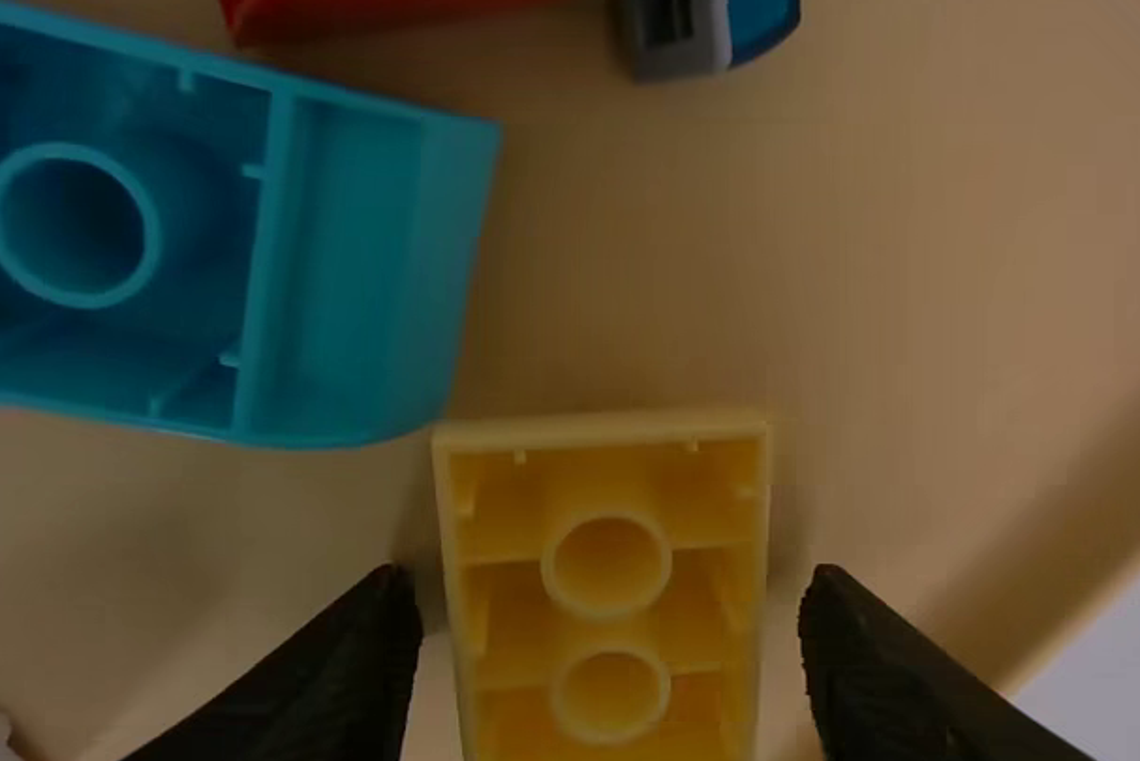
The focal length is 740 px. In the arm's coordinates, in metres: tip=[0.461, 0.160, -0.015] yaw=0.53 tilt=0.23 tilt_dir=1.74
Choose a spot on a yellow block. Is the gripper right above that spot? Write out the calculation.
Yellow block: pixel (609, 617)
Going straight down, the gripper lands at: (605, 607)
Offset right in the picture ≈ -0.002 m
Offset up in the picture ≈ 0.010 m
Picture right, in the arm's axes = (cos(yaw), sin(yaw)) = (cos(0.53), sin(0.53)) = (0.863, 0.506)
Picture up, in the arm's axes = (-sin(yaw), cos(yaw)) = (-0.506, 0.863)
Move = offset right × picture right + offset up × picture up = -0.002 × (0.863, 0.506) + 0.010 × (-0.506, 0.863) = (-0.007, 0.008) m
Goal = tip + move = (0.461, 0.160) + (-0.007, 0.008) = (0.454, 0.168) m
Length of the move = √((-0.007)² + 0.008²) = 0.011 m
Lined up (within 0.02 m)? 0.011 < 0.02, so yes
